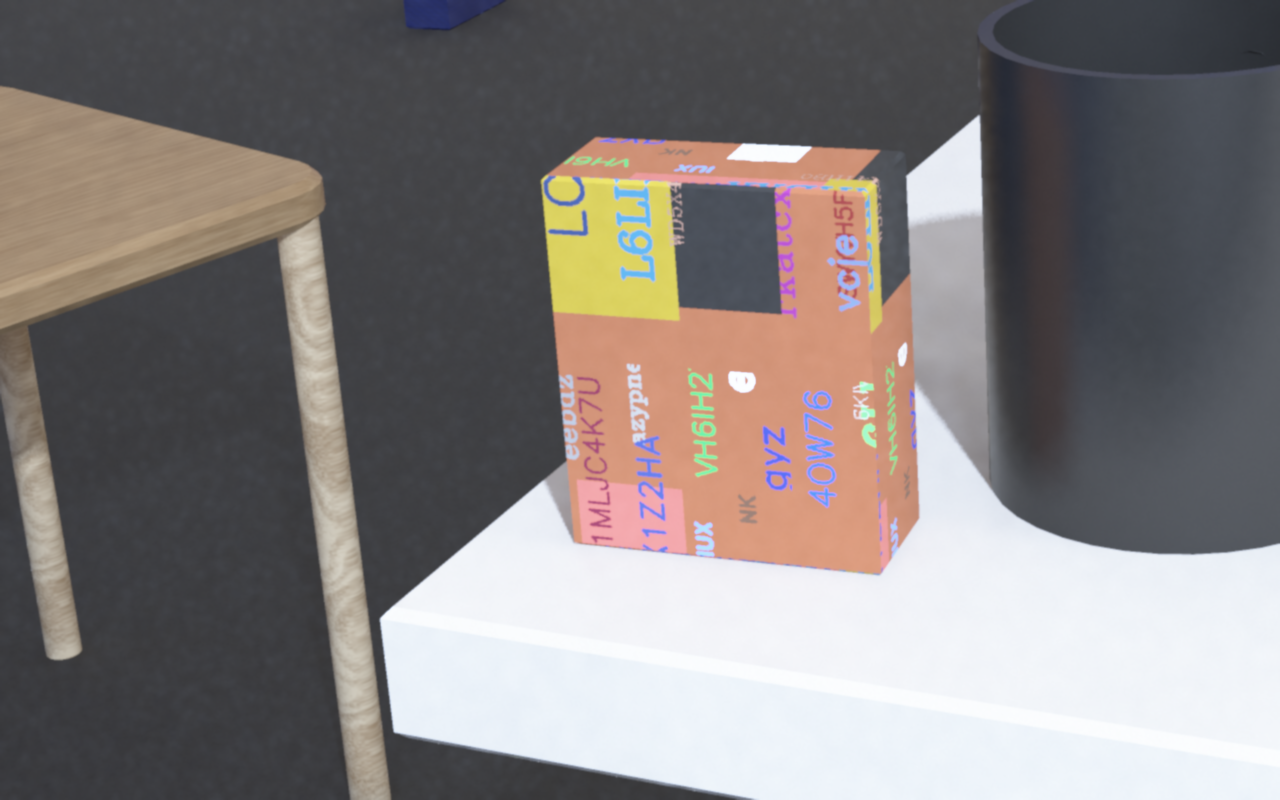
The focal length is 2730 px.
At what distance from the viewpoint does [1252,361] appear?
0.530 m

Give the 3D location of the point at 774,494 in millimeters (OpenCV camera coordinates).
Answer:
(27, 19, 548)

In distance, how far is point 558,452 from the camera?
2.469 metres

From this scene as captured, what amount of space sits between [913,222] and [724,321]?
0.721 ft

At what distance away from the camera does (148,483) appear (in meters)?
2.473

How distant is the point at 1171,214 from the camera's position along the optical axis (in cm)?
51.9

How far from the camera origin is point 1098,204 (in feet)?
1.719

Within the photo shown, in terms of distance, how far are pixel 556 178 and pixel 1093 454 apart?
0.394 feet

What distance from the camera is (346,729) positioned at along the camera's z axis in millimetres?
1882

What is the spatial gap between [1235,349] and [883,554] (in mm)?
80

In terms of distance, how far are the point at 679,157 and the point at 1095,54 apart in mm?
100

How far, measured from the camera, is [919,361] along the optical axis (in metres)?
0.652

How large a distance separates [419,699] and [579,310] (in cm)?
8.5

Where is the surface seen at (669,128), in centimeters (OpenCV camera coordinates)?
(3.7, -33.6, 338.8)

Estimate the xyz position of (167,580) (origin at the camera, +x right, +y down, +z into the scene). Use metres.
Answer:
(-0.394, 0.150, 2.279)

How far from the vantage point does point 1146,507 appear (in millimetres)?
544

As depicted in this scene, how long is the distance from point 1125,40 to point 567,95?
9.846 ft

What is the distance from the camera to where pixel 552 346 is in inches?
107.02
